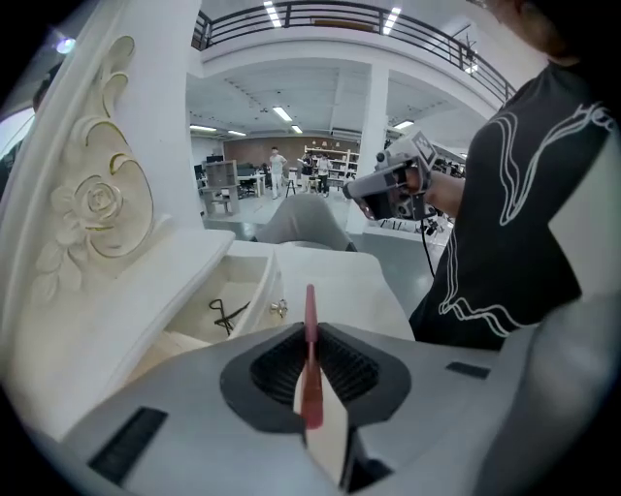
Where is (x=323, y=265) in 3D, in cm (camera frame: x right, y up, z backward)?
(3.2, -3.4, -31.5)

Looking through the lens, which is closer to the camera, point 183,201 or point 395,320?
point 395,320

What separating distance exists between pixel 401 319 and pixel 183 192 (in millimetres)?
504

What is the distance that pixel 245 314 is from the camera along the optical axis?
12.5 cm

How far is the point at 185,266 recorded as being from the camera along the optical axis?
0.481 ft

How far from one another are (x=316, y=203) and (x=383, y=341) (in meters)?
0.818

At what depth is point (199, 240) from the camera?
7.84 inches

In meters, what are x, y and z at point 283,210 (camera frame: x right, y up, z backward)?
(-0.144, 0.227, -0.807)

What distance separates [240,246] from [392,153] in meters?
0.399

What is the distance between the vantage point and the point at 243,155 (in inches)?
171.41

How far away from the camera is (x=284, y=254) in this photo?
1.125 feet

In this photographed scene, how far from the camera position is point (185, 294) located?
0.396 ft

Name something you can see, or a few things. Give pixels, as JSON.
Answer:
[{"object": "slim pink pencil", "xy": [309, 352]}]

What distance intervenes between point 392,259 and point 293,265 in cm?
209.4

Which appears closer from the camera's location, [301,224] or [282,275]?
[282,275]

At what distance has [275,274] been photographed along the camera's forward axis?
0.192 m

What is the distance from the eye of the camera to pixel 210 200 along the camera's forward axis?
12.013ft

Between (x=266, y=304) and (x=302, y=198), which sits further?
(x=302, y=198)
